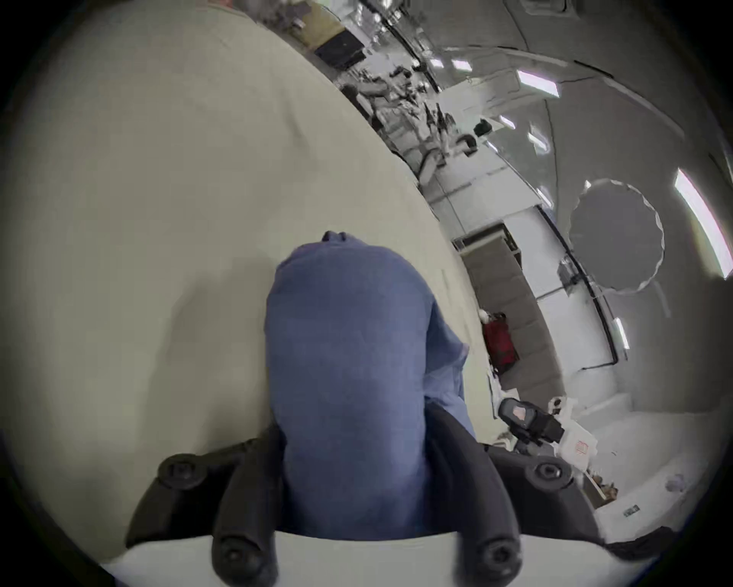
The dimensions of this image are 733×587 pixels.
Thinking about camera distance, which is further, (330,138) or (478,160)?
(478,160)

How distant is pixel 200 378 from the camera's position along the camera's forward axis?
0.207ft

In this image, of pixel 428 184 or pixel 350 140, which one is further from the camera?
pixel 428 184

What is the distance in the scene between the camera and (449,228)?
2.979 m

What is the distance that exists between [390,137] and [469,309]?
13.518ft

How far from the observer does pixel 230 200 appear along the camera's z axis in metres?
0.100

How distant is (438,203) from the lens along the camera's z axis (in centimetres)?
330.6

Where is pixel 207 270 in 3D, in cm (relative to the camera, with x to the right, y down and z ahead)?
(-7.2, -1.0, 8.0)

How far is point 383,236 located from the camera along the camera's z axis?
0.275 meters

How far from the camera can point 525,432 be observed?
0.750ft

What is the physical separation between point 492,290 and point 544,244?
267.90 inches

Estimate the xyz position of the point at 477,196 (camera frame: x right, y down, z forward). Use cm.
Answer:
(169.9, -150.8, 285.0)

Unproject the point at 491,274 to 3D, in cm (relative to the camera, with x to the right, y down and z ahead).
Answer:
(79.2, -12.5, 123.9)

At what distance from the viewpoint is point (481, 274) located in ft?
4.213

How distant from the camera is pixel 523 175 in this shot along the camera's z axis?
22.188 feet

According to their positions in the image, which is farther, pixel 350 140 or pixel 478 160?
pixel 478 160

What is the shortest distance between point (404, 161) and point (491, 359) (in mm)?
2471

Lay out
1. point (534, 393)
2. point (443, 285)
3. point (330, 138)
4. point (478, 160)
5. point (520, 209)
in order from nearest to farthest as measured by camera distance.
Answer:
point (330, 138) < point (443, 285) < point (534, 393) < point (520, 209) < point (478, 160)

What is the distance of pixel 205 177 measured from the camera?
0.289 ft

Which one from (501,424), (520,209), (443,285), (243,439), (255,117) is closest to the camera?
(243,439)

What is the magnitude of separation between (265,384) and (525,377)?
48.34 inches

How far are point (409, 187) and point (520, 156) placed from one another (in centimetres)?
973.0

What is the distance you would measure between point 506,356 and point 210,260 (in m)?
1.155
